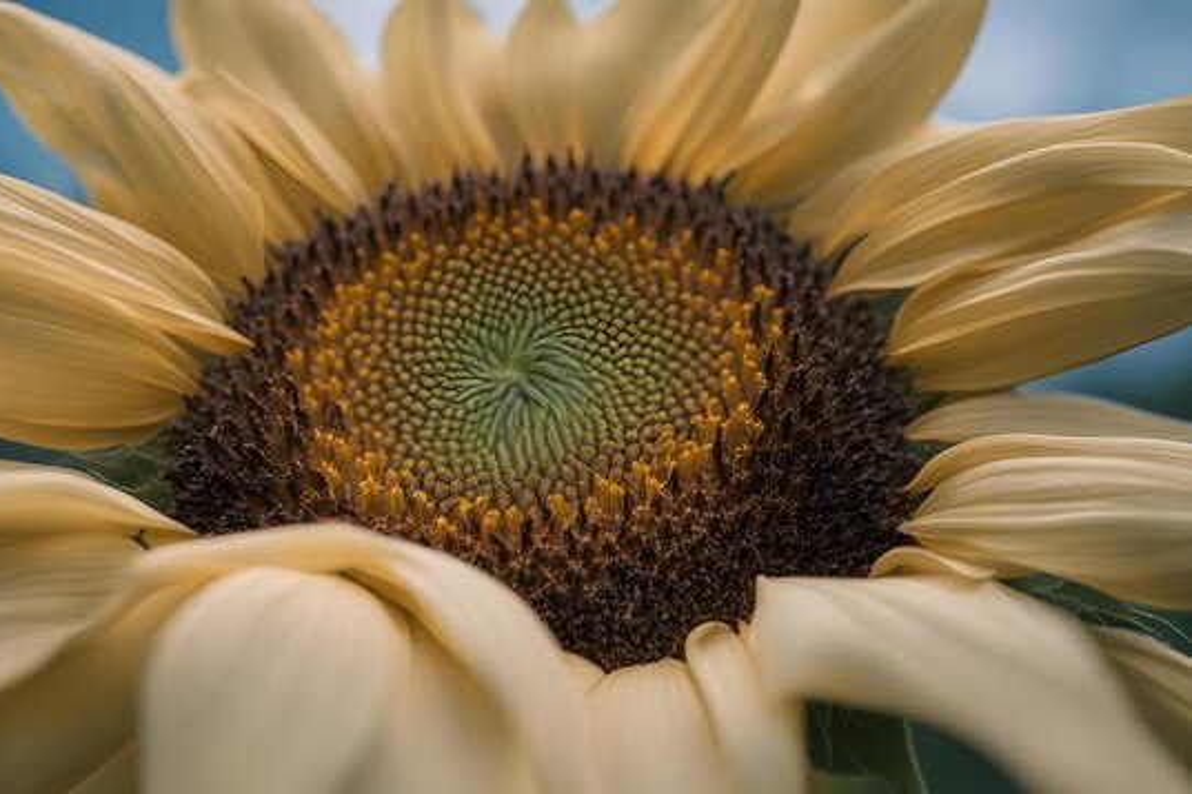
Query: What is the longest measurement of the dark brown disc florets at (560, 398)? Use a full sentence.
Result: In real life, the dark brown disc florets at (560, 398) is about 3.6 in long.
